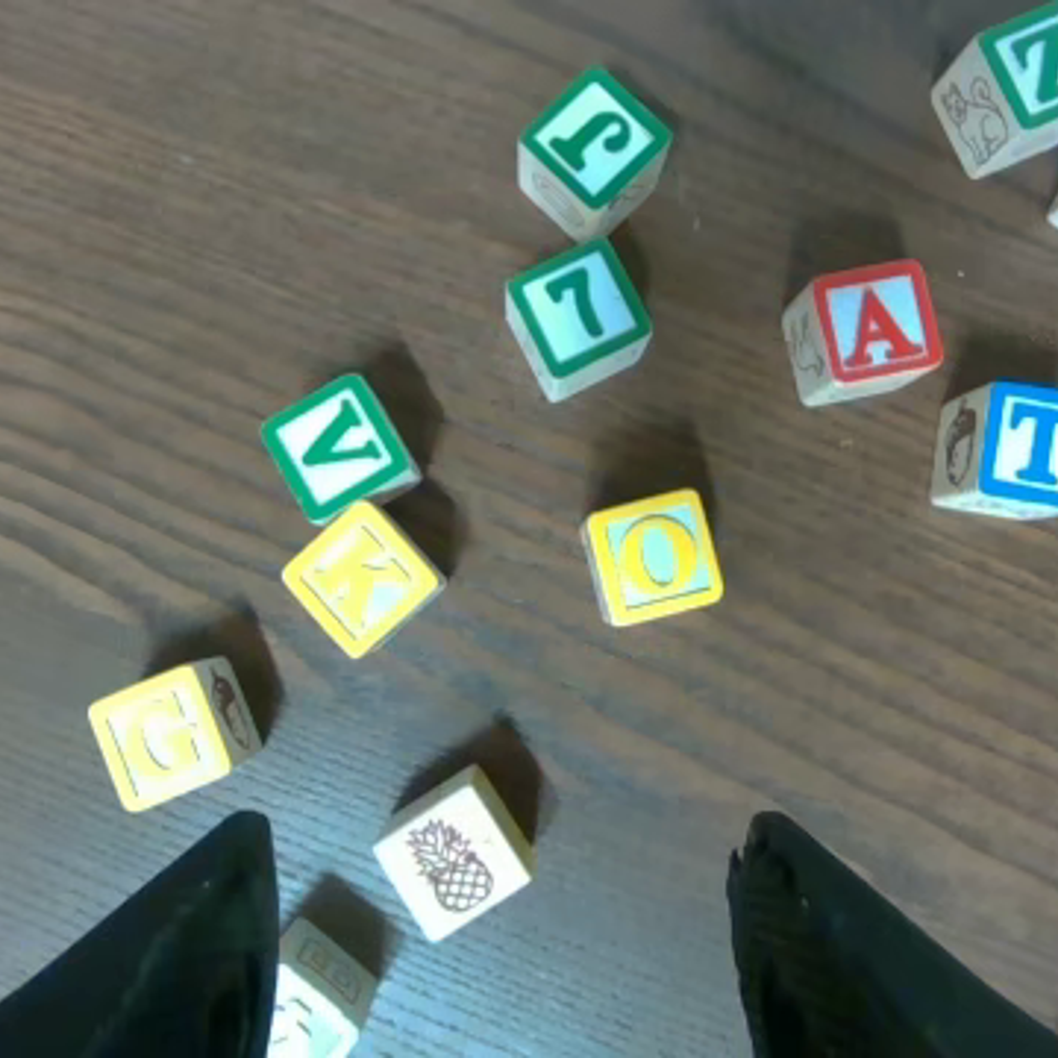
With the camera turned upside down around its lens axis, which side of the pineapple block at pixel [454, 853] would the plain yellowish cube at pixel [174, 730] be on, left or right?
right
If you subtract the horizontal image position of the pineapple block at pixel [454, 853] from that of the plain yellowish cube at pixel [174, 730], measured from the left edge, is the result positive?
no
